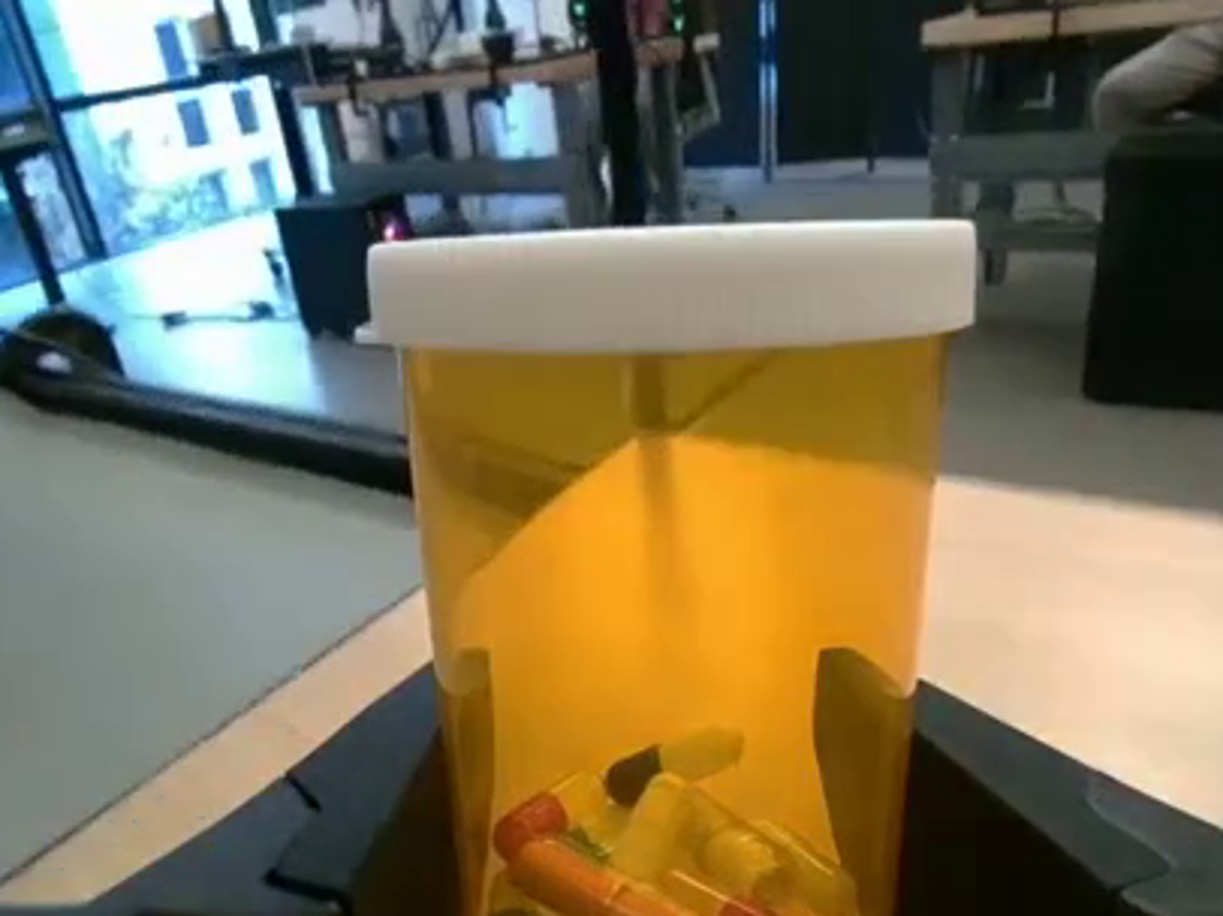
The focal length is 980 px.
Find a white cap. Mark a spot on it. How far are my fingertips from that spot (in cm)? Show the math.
Where the fingertips would meet: at (679, 701), depth ~ 10.9 cm
White cap: at (775, 284), depth ~ 5.4 cm
Forward = object depth - fingertip depth = 5.4 - 10.9 = -5.5 cm
Right of the fingertips ~ 0.0 cm
Down from the fingertips ~ -3.2 cm
Distance = sqrt(forward**2 + right**2 + down**2) = sqrt((-5.5)**2 + 0.0**2 + (-3.2)**2) = 6.4 cm
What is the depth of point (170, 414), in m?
0.46
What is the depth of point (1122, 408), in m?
2.31
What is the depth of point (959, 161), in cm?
252.4
